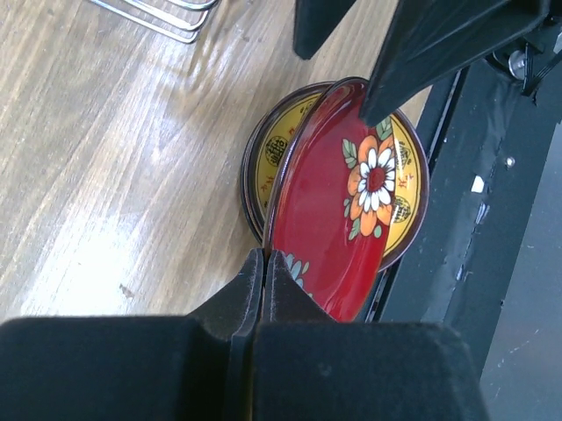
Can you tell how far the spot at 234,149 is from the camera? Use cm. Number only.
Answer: 25.8
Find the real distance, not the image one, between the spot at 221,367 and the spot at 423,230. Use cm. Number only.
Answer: 29.5
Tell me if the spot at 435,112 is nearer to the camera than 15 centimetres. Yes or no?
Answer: No.
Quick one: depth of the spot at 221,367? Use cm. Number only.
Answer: 4.9
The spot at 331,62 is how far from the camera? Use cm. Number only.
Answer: 28.4
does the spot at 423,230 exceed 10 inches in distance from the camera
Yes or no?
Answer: Yes.
